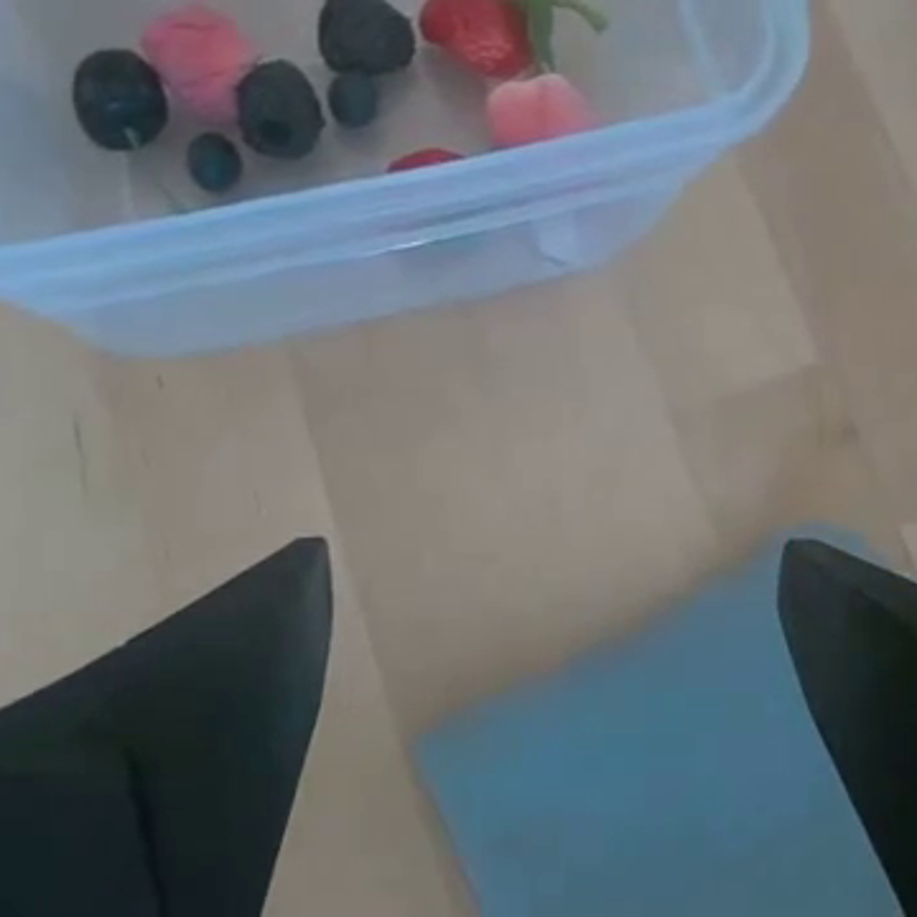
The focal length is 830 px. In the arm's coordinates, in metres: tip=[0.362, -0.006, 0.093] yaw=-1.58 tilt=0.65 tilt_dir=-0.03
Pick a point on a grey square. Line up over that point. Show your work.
Grey square: at (689, 762)
Going straight down, the gripper lands at: (518, 648)
Offset right in the image ≈ 0.036 m
Offset up in the image ≈ -0.026 m
Image right, in the arm's axes = (cos(yaw), sin(yaw)) = (cos(-1.58), sin(-1.58)) = (-0.009, -1.000)
Image up, in the arm's axes = (-sin(yaw), cos(yaw)) = (1.000, -0.009)
Move = offset right × image right + offset up × image up = 0.036 × (-0.009, -1.000) + (-0.026) × (1.000, -0.009) = (-0.026, -0.036) m
Target = tip + move = (0.362, -0.006) + (-0.026, -0.036) = (0.336, -0.042) m
Distance to move = √((-0.026)² + (-0.036)²) = 0.044 m
Already lined up (within 0.02 m)? 0.044 ≥ 0.02, so no
